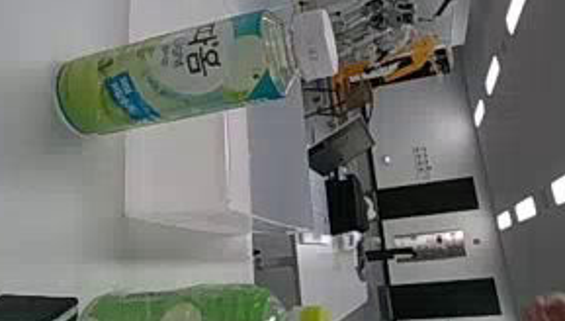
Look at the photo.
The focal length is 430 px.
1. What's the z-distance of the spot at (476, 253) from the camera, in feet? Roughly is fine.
24
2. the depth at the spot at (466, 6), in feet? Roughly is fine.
23
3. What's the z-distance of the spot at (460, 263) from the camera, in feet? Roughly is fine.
25
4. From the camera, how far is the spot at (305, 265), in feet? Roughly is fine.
4
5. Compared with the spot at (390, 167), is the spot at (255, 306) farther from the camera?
No.
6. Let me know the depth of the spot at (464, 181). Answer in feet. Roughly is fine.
24
